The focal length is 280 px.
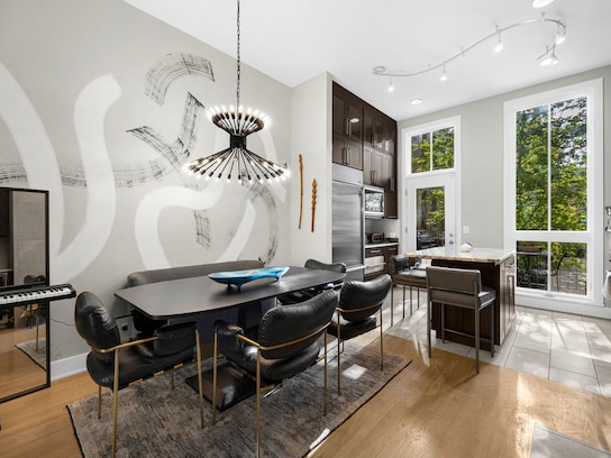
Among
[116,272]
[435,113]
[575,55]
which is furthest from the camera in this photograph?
[435,113]

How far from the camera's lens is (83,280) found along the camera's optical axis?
2637 mm

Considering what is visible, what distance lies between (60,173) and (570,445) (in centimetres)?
410

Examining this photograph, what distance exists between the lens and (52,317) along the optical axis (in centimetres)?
253

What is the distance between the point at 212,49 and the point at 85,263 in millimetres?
2717

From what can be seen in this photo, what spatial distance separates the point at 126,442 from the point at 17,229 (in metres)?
1.81

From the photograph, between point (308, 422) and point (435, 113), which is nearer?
point (308, 422)

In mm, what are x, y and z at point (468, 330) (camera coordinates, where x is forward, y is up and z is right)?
(2837, -1054, 1708)

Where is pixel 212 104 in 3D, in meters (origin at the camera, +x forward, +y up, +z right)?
(3.50, 1.49, -1.09)

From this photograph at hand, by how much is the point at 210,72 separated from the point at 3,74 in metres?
1.76

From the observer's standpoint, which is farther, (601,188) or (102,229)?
(601,188)

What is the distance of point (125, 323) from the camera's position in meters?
2.78

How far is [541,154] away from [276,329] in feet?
15.9

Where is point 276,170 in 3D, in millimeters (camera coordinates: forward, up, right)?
(2658, 547, -250)

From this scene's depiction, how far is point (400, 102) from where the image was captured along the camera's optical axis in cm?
486

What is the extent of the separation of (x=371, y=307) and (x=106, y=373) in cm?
172

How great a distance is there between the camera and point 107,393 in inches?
90.6

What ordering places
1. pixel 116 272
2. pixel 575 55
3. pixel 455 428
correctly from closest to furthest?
1. pixel 455 428
2. pixel 116 272
3. pixel 575 55

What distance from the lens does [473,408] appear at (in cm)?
192

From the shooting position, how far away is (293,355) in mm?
1728

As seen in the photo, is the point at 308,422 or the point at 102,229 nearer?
the point at 308,422

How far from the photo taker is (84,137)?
8.72 ft

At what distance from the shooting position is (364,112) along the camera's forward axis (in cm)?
487
